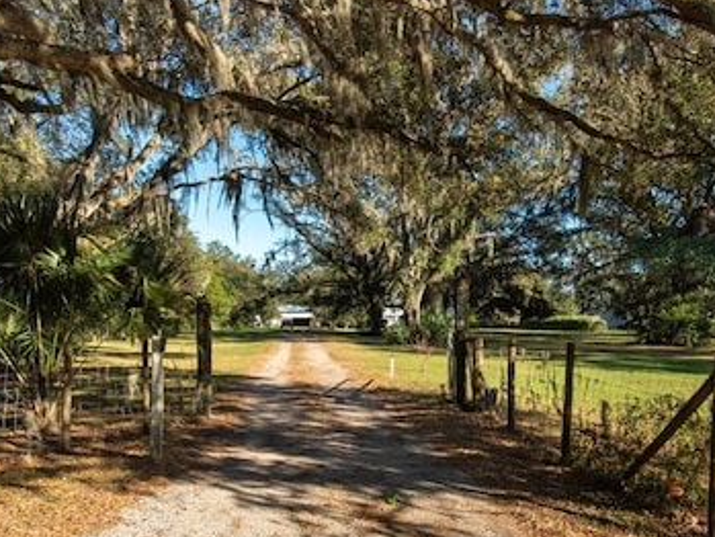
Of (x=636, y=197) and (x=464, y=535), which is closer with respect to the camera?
(x=464, y=535)

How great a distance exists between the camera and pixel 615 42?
24.0ft

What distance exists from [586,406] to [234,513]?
7020 mm

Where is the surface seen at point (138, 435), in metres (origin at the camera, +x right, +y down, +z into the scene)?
(-2.74, 2.11, 9.53)

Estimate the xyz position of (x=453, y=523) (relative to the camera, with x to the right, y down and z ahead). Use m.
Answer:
(0.75, 1.98, 5.70)

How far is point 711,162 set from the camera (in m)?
8.14

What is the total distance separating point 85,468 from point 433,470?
350 centimetres

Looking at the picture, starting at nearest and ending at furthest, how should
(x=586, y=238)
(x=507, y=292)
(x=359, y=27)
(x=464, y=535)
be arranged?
(x=464, y=535)
(x=359, y=27)
(x=586, y=238)
(x=507, y=292)

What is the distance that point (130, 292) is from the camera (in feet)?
29.6

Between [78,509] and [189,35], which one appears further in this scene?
[189,35]

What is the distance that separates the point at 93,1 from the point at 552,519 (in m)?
6.26

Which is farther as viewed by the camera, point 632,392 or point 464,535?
point 632,392

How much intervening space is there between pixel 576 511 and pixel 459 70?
6065 millimetres

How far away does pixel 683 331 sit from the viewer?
30.0m

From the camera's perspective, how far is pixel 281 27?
10.5 metres

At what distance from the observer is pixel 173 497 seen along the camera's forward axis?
6.61 meters

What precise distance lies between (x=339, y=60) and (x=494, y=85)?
1680mm

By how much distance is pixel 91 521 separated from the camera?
5.85 metres

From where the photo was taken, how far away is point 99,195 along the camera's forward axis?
13019 mm

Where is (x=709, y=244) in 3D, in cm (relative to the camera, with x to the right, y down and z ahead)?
(1352, -89, 2848)

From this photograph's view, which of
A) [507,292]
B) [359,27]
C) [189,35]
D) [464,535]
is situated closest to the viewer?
[464,535]

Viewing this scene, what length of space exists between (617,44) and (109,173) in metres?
9.70

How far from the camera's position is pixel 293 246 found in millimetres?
46219
